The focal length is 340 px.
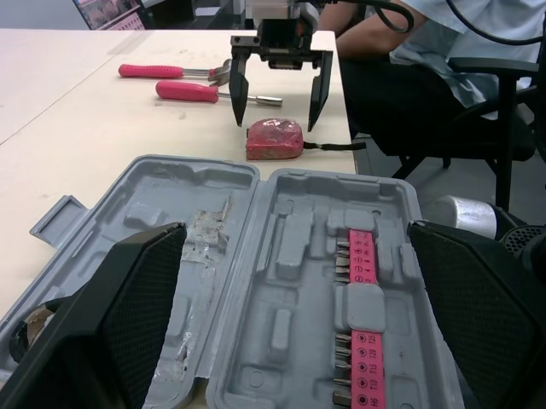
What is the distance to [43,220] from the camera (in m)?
0.228

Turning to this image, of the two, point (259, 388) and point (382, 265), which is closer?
point (259, 388)

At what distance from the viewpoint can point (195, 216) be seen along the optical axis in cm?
25.9

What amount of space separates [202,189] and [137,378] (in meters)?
0.223

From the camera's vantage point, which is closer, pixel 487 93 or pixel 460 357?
pixel 460 357

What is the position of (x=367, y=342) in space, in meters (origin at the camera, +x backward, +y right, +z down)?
(-0.177, 0.050, 0.075)

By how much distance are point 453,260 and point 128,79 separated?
0.531m

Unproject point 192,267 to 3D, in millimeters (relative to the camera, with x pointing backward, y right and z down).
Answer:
(-225, -54, 43)

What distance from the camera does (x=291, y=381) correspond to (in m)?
0.172

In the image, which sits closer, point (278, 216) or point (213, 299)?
point (213, 299)

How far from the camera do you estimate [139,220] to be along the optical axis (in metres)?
0.251

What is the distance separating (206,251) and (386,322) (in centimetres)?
12.4

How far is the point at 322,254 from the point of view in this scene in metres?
0.232

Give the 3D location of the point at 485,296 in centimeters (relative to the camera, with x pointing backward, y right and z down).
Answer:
(-6.6, 4.2, 1.9)

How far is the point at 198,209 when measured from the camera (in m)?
0.265

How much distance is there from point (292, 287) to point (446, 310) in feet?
0.452

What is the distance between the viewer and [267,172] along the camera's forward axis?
31.5 cm

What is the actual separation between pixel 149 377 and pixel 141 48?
65.7 cm

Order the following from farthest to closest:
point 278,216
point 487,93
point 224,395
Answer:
point 487,93 → point 278,216 → point 224,395

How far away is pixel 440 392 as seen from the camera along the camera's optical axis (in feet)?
0.498

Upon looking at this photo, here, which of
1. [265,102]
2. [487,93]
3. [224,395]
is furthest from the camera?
[487,93]

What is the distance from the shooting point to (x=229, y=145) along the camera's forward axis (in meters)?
0.354

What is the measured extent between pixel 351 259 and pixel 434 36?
2.795 feet
